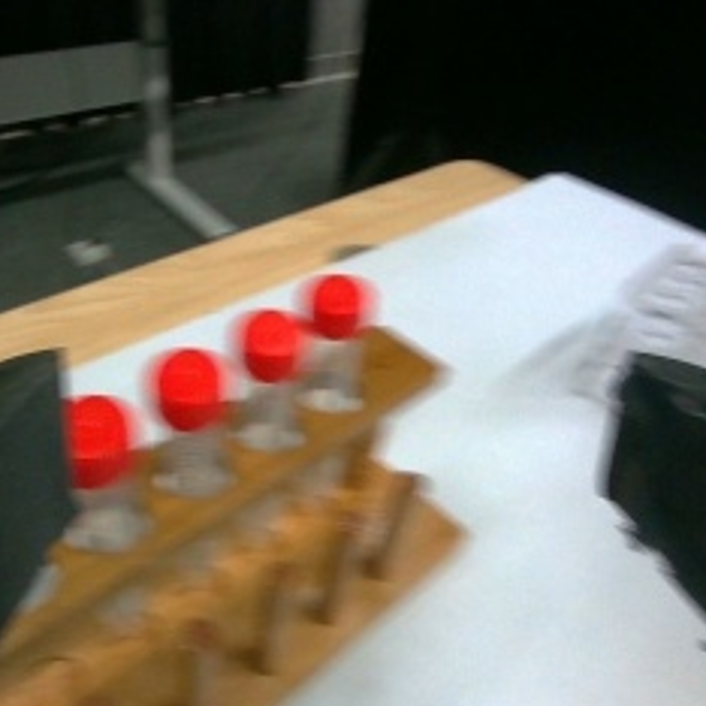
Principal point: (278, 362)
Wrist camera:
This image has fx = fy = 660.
Query: so where's the red-capped test tube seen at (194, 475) relative to the camera? x, y, z please, in cm, axes x right, y down, z forward.
Result: (-2.4, 3.2, 18.7)
